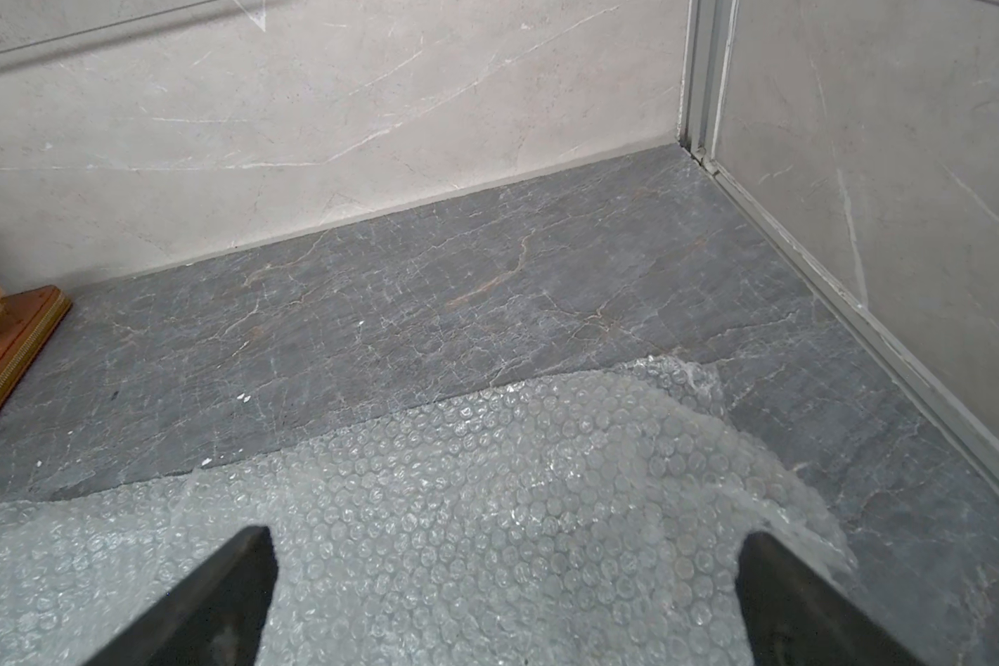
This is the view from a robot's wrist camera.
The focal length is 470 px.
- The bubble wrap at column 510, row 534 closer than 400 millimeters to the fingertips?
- yes
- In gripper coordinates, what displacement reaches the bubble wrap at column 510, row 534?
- 5 millimeters left, then 163 millimeters down, then 127 millimeters forward
